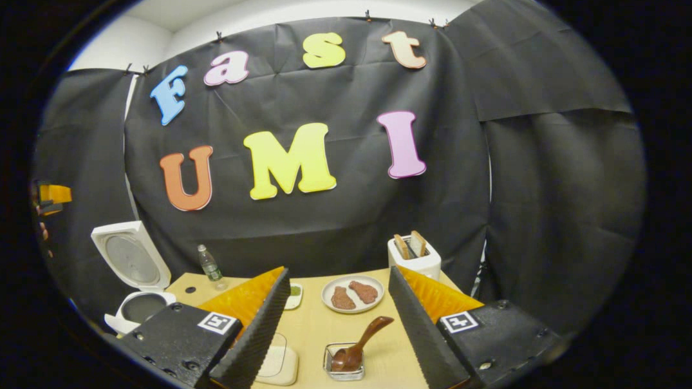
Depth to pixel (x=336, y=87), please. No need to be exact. 793 mm or so.
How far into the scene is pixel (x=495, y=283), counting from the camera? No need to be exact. Maybe 810 mm.
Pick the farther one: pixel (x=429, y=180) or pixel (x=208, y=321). Farther: pixel (x=429, y=180)
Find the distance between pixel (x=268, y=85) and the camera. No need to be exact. Maybe 752 mm.
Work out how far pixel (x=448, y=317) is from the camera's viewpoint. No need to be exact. Somewhere near 67 mm.
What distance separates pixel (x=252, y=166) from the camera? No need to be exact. The depth is 785 mm.
